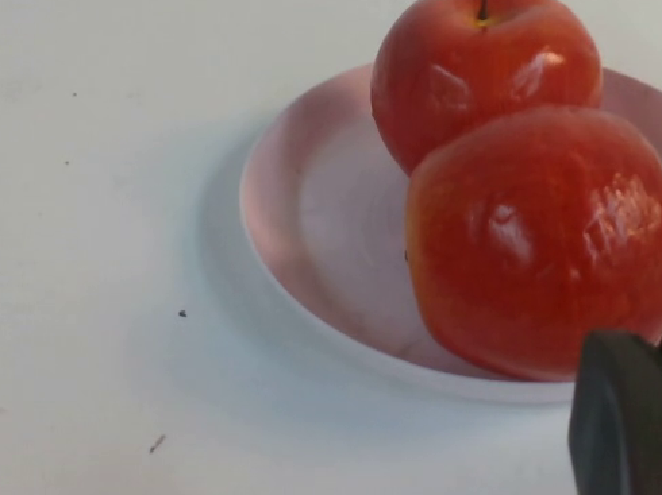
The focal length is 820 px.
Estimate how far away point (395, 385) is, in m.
0.26
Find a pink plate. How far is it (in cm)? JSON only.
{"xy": [323, 186], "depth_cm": 32.5}
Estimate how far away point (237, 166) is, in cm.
34.0
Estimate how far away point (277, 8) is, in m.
0.44
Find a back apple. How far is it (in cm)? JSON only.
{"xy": [478, 51], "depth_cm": 26.4}
